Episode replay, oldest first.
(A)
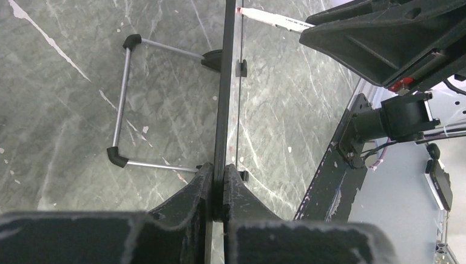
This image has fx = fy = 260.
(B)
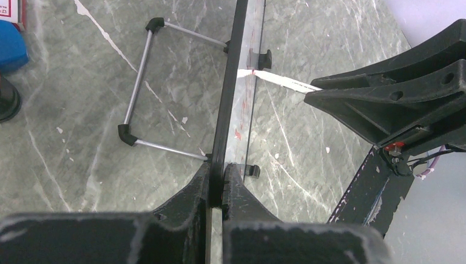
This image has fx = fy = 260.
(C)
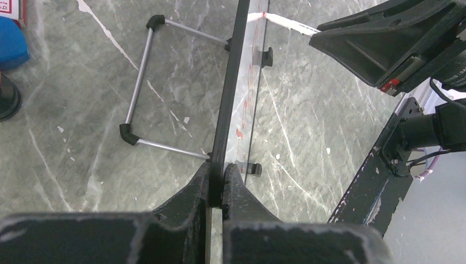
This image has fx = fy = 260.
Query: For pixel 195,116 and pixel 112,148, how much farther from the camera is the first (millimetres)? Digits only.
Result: 53
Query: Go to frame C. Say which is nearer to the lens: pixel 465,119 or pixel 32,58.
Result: pixel 32,58
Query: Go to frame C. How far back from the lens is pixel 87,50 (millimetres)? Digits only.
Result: 272
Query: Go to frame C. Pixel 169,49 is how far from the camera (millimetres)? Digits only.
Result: 318
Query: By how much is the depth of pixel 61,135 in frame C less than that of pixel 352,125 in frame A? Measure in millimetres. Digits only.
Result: 313
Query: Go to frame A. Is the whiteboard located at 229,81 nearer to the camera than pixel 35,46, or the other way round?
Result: whiteboard located at 229,81
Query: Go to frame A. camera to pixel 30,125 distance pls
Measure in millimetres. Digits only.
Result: 235
